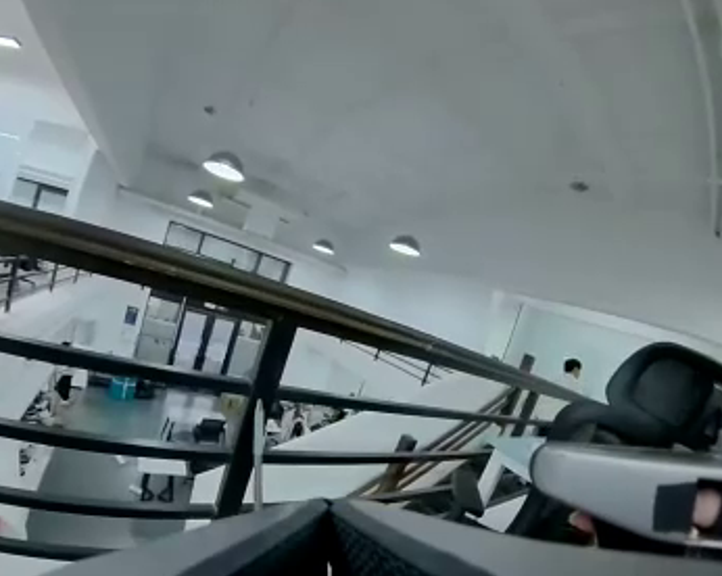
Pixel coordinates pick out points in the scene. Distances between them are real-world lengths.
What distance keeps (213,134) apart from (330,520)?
17.576 ft

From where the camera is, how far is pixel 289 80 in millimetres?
3370

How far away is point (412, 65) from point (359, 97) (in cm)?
76.5

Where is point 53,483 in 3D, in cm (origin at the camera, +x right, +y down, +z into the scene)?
(-410.2, 247.7, 249.7)

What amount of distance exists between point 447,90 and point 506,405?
4091 millimetres

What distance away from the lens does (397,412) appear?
89.3cm

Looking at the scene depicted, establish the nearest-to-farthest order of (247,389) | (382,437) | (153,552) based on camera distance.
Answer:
(153,552)
(247,389)
(382,437)

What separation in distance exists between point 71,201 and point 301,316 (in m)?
4.837

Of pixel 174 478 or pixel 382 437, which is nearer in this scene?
pixel 382 437

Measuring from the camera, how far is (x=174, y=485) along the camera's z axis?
3.748m

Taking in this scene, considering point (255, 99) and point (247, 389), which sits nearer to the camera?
point (247, 389)

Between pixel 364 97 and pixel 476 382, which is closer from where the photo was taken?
pixel 364 97

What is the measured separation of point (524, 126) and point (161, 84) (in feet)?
13.384

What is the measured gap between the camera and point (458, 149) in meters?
3.645

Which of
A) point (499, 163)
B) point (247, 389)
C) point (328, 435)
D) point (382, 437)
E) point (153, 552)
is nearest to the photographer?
point (153, 552)

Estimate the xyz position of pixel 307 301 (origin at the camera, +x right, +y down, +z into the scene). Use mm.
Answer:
(-113, 28, 667)

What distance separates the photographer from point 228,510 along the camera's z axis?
0.621 meters

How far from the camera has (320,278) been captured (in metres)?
7.301

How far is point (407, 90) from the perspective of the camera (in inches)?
124.36

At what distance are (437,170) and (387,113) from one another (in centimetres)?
99.9

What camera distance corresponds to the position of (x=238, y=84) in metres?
3.404

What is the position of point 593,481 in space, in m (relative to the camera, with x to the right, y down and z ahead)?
(0.099, 0.074, 0.102)

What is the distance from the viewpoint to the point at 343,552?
0.081 metres
